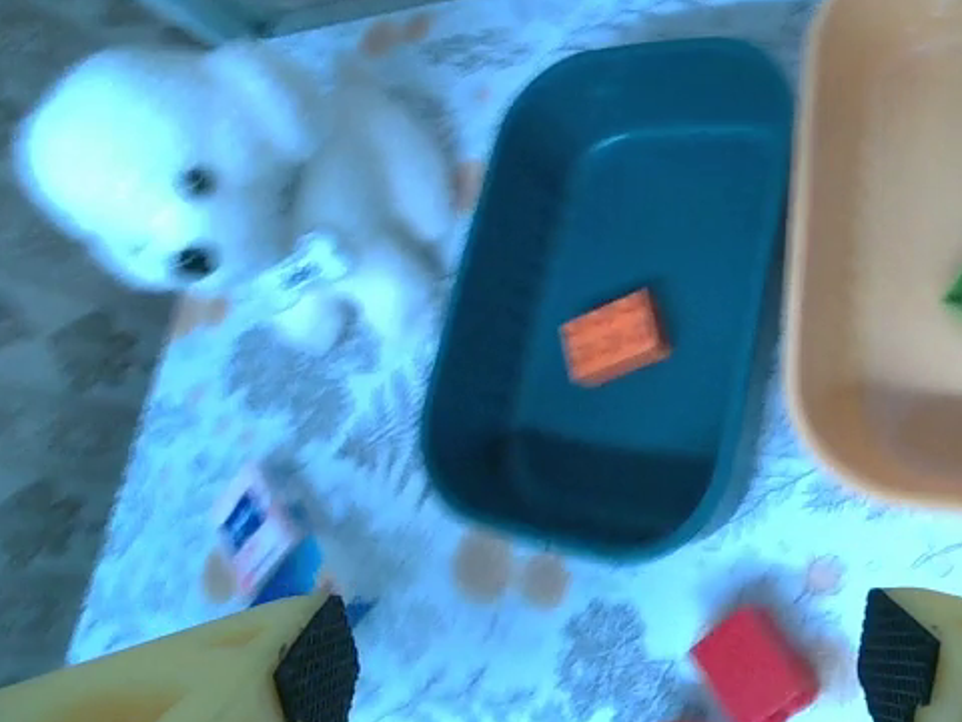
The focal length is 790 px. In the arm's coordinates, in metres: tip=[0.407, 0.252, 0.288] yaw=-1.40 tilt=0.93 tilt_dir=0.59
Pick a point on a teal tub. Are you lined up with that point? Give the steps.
Teal tub: at (473, 331)
Going straight down, the gripper lands at: (928, 634)
Gap right in the picture ~ -0.191 m
Gap up in the picture ~ 0.152 m
Picture right, in the arm's axes = (cos(yaw), sin(yaw)) = (cos(-1.40), sin(-1.40)) = (0.170, -0.985)
Picture up, in the arm's axes = (-sin(yaw), cos(yaw)) = (0.985, 0.170)
Move = gap right * picture right + gap up * picture up = -0.191 * (0.170, -0.985) + 0.152 * (0.985, 0.170) = (0.117, 0.214) m
New position = tip + move = (0.407, 0.252) + (0.117, 0.214) = (0.524, 0.466) m
Length of the move = sqrt(0.117**2 + 0.214**2) = 0.244 m
Lined up (within 0.02 m)? 0.244 >= 0.02, so no
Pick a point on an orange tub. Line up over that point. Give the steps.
Orange tub: at (814, 251)
Going straight down, the gripper lands at: (928, 634)
Gap right in the picture ~ -0.013 m
Gap up in the picture ~ 0.149 m
Picture right, in the arm's axes = (cos(yaw), sin(yaw)) = (cos(-1.40), sin(-1.40)) = (0.170, -0.985)
Picture up, in the arm's axes = (-sin(yaw), cos(yaw)) = (0.985, 0.170)
Move = gap right * picture right + gap up * picture up = -0.013 * (0.170, -0.985) + 0.149 * (0.985, 0.170) = (0.145, 0.038) m
New position = tip + move = (0.407, 0.252) + (0.145, 0.038) = (0.552, 0.290) m
Length of the move = sqrt(0.145**2 + 0.038**2) = 0.150 m
Lined up to begin with (within 0.02 m)? 0.150 >= 0.02, so no
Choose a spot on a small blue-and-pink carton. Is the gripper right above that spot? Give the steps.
Small blue-and-pink carton: at (263, 542)
Going straight down, the gripper lands at: (928, 634)
Gap right in the picture ~ -0.363 m
Gap up in the picture ~ 0.060 m
Picture right, in the arm's axes = (cos(yaw), sin(yaw)) = (cos(-1.40), sin(-1.40)) = (0.170, -0.985)
Picture up, in the arm's axes = (-sin(yaw), cos(yaw)) = (0.985, 0.170)
Move = gap right * picture right + gap up * picture up = -0.363 * (0.170, -0.985) + 0.060 * (0.985, 0.170) = (-0.003, 0.368) m
New position = tip + move = (0.407, 0.252) + (-0.003, 0.368) = (0.404, 0.620) m
Length of the move = sqrt((-0.003)**2 + 0.368**2) = 0.368 m
Lined up (within 0.02 m)? 0.368 >= 0.02, so no
